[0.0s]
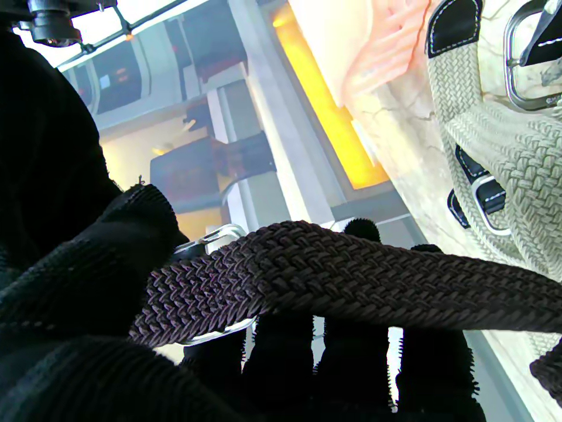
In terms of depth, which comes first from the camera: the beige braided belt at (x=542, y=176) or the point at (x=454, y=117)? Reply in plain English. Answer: The beige braided belt at (x=542, y=176), by the look of it.
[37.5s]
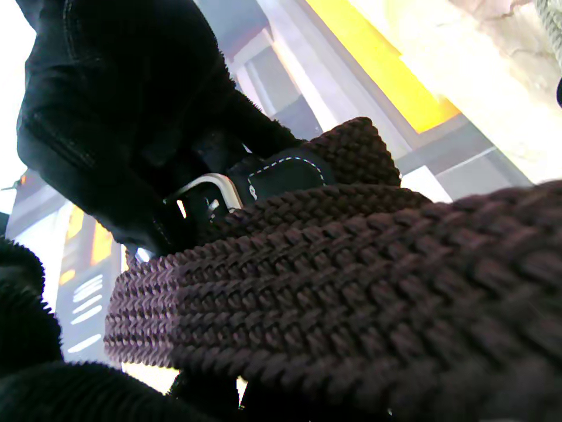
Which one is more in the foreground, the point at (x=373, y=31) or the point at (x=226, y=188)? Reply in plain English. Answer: The point at (x=226, y=188).
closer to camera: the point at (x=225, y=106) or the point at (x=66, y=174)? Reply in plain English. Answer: The point at (x=66, y=174) is the nearer one.
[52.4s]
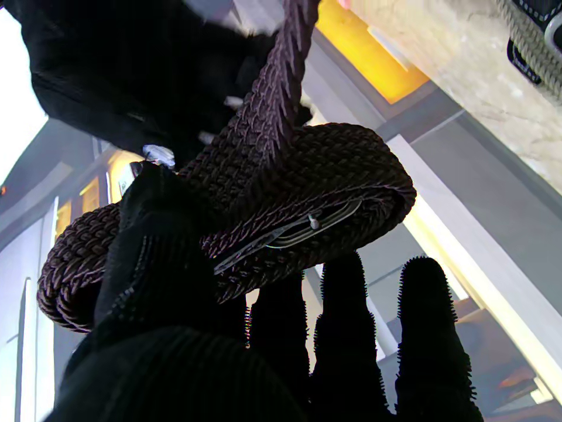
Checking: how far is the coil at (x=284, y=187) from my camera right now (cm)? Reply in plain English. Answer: Roughly 10.9 centimetres from the viewpoint.
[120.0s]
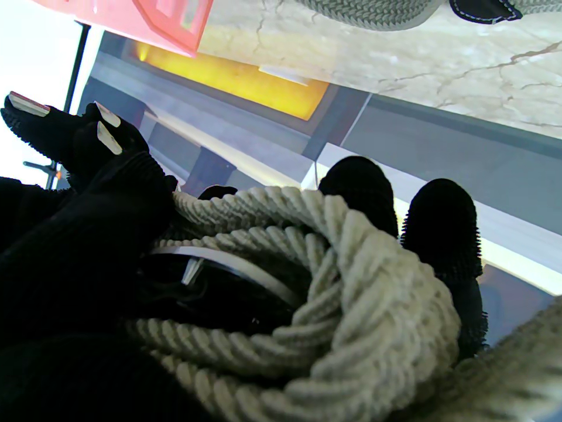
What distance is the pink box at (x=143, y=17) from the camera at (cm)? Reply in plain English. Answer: It's about 21.7 centimetres away.
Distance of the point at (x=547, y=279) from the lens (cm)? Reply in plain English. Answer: It's 29.3 centimetres away.
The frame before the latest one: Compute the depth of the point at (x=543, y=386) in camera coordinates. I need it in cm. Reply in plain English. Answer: Estimated at 30.4 centimetres.
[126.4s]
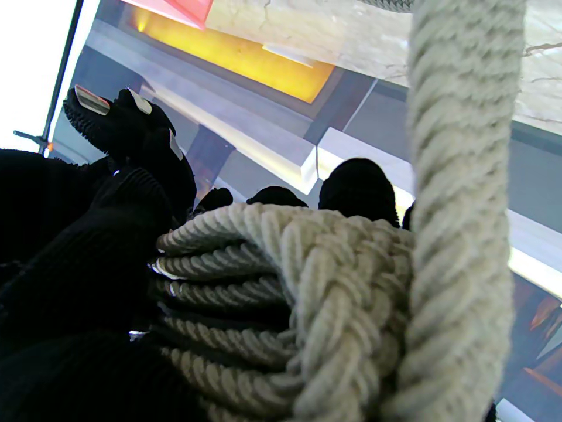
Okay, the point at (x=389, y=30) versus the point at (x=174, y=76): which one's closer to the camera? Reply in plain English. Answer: Closer: the point at (x=389, y=30)
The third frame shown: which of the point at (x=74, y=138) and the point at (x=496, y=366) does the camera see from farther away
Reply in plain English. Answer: That's the point at (x=74, y=138).
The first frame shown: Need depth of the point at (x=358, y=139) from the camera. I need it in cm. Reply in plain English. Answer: I'd estimate 61.4 centimetres.
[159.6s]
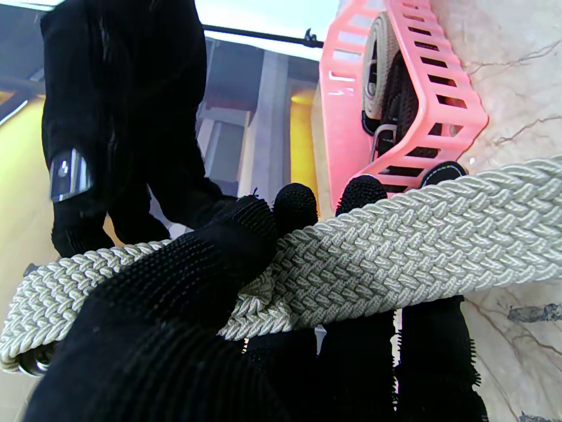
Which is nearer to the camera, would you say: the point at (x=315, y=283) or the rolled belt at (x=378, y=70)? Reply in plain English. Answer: The closer one is the point at (x=315, y=283).
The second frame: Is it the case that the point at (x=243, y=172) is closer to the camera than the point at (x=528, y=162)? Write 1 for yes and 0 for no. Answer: 1
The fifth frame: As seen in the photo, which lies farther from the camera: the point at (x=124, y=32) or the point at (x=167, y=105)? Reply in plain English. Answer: The point at (x=124, y=32), I'd say.
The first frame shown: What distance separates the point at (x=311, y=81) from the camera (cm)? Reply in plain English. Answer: 73.2 centimetres.
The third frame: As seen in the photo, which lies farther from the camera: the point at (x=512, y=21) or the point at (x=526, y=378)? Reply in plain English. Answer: The point at (x=526, y=378) is the farther one.
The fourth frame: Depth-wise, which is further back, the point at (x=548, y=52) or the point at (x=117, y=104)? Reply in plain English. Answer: The point at (x=117, y=104).
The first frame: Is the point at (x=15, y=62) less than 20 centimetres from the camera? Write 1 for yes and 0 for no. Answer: 1
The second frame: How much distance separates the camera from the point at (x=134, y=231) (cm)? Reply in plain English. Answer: It's 10.8 centimetres away.
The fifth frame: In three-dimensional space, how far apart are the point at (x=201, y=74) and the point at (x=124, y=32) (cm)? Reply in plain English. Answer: Somewhere around 35.0 centimetres.
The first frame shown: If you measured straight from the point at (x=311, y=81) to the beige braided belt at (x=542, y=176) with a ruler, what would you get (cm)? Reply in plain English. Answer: Estimated: 66.1 centimetres.
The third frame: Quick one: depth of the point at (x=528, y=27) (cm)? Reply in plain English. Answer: Estimated at 18.4 centimetres.
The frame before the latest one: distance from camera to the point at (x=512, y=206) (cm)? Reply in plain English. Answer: Estimated at 32.6 centimetres.
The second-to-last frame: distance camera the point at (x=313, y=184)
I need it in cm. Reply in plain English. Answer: I'd say 45.5 centimetres.
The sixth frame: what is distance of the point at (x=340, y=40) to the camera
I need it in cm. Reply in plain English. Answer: It's 41.5 centimetres away.
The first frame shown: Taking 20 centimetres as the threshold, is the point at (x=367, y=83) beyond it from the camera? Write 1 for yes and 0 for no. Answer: 1
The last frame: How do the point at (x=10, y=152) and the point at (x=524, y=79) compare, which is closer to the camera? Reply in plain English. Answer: Looks like the point at (x=524, y=79).
